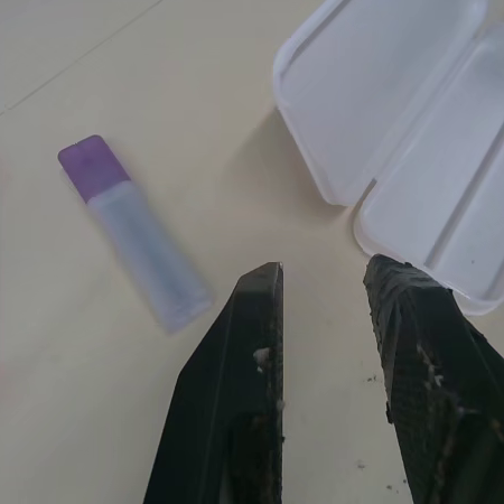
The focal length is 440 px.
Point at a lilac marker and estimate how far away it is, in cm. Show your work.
Location: (162, 273)
Endpoints: (113, 244), (155, 218)
Size in pixels = √((155 - 113)² + (244 - 218)²) = 49 px
Actual size ≈ 2.4 cm
Distance from the camera = focal length × actual size / size in pixels = 440 × 2.4 / 49 = 21.6 cm
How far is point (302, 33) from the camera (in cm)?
17.7
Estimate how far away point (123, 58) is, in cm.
28.4
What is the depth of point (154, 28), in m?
0.297
